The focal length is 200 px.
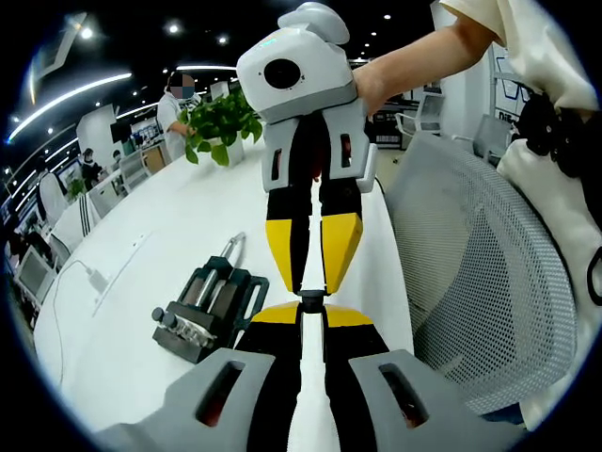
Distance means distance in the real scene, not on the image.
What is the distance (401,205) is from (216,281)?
33.4cm

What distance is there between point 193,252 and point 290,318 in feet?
1.06

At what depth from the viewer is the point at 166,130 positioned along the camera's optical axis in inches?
46.00

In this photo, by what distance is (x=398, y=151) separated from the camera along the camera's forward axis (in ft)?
8.54

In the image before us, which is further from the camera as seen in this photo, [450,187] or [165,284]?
[165,284]

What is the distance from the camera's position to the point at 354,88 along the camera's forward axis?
0.365 ft

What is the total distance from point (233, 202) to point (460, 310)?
0.49 m

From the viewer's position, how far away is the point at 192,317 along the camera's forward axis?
6.84 inches

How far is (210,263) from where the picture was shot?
245mm

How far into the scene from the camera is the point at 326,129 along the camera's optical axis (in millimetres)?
136

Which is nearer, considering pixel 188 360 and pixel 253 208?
pixel 188 360

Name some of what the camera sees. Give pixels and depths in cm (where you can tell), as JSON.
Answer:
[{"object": "vise", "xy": [210, 306], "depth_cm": 20.6}, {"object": "grey mesh chair", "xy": [480, 272]}]

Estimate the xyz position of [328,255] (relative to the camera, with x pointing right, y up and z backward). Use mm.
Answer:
(11, -20, -110)

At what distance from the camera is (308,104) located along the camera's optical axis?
12.4cm

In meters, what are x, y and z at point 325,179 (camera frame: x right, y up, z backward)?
(0.011, 0.025, -0.122)

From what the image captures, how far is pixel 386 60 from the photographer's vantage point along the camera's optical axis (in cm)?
14.9

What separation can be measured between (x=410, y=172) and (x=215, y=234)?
0.40 m

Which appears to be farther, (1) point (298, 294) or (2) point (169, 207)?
(2) point (169, 207)
